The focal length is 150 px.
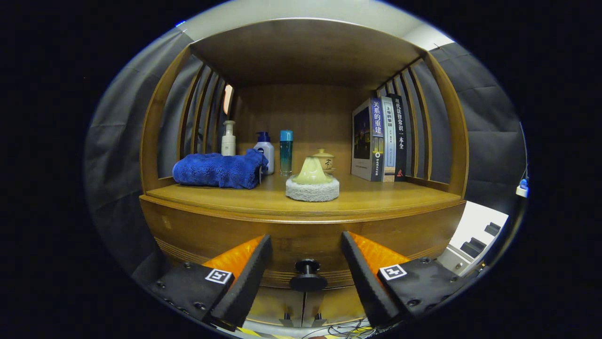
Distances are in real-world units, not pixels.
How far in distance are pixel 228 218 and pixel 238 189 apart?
0.11 m

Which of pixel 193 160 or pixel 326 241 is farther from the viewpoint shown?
pixel 193 160

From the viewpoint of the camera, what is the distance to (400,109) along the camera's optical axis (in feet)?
1.03

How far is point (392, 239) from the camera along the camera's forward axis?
147mm

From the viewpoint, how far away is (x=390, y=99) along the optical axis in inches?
12.28

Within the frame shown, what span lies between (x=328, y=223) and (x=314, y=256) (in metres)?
0.05

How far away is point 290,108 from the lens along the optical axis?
50.9 centimetres

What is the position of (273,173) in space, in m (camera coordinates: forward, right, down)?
(0.488, -0.104, 0.010)

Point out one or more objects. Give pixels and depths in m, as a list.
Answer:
- table [376,195]: 0.211 m
- folded blue towel [218,170]: 0.240 m
- small lidded ceramic cup [324,159]: 0.447 m
- wooden cabinet [197,226]: 0.139 m
- teal tube-shaped bottle [286,151]: 0.464 m
- drawer [305,235]: 0.142 m

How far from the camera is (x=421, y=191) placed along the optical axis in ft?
0.71

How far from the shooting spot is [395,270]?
2.36 inches

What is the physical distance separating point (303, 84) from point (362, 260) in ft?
2.02

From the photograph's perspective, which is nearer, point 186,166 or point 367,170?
point 186,166

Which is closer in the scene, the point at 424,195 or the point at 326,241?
the point at 326,241

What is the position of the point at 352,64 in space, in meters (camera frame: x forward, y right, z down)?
(0.355, 0.157, -0.404)

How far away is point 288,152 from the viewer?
0.47 meters

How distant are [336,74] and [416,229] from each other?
58.2 centimetres

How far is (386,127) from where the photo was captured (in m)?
0.32
